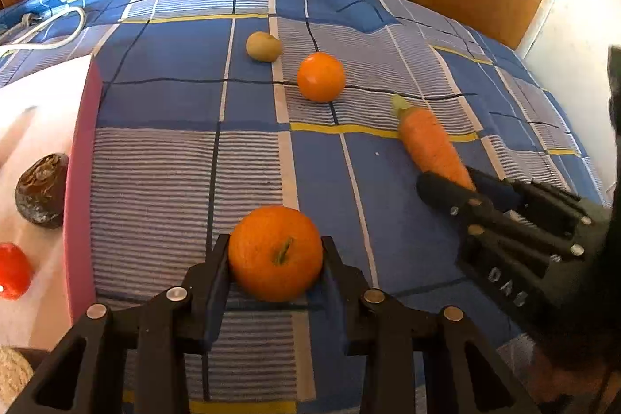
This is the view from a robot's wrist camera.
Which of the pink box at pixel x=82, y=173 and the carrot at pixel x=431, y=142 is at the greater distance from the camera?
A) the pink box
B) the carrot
B)
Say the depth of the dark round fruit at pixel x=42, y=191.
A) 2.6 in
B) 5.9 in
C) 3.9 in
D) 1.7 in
C)
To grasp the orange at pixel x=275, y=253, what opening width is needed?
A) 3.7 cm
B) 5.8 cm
A)
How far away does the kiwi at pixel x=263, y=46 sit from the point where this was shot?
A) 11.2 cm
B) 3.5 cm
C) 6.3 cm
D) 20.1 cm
D)
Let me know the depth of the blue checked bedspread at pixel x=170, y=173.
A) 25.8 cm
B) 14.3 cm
B)
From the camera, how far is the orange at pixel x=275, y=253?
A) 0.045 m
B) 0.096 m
B)
